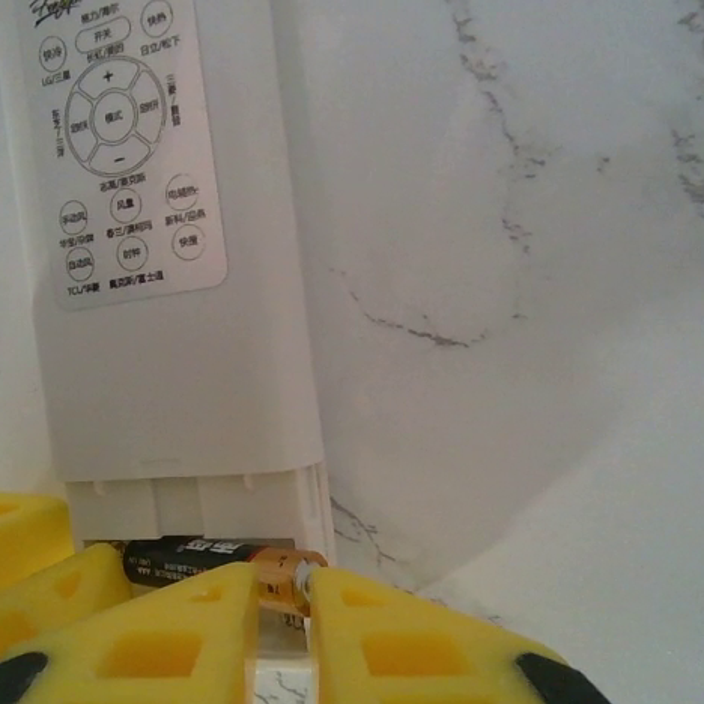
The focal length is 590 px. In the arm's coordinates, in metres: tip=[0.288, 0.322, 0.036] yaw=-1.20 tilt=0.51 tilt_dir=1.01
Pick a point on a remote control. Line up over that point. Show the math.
Remote control: pixel (160, 376)
Where the gripper would land: (291, 584)
Gap right in the image ≈ -0.024 m
Gap up in the image ≈ 0.034 m
Image right, in the arm's axes = (cos(yaw), sin(yaw)) = (cos(-1.20), sin(-1.20)) = (0.362, -0.932)
Image up, in the arm's axes = (-sin(yaw), cos(yaw)) = (0.932, 0.362)
Move = gap right × image right + gap up × image up = -0.024 × (0.362, -0.932) + 0.034 × (0.932, 0.362) = (0.023, 0.035) m
Goal = tip + move = (0.288, 0.322) + (0.023, 0.035) = (0.311, 0.357) m
Distance to move = √(0.023² + 0.035²) = 0.042 m
Already lined up (within 0.02 m)? 0.042 ≥ 0.02, so no
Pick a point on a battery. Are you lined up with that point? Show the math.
Battery: pixel (203, 555)
Where the gripper would land: (291, 584)
Gap right in the image ≈ -0.017 m
Gap up in the image ≈ 0.002 m
Image right, in the arm's axes = (cos(yaw), sin(yaw)) = (cos(-1.20), sin(-1.20)) = (0.362, -0.932)
Image up, in the arm's axes = (-sin(yaw), cos(yaw)) = (0.932, 0.362)
Move = gap right × image right + gap up × image up = -0.017 × (0.362, -0.932) + 0.002 × (0.932, 0.362) = (-0.004, 0.017) m
Goal = tip + move = (0.288, 0.322) + (-0.004, 0.017) = (0.284, 0.339) m
Distance to move = √((-0.004)² + 0.017²) = 0.017 m
Lined up (within 0.02 m)? 0.017 < 0.02, so yes
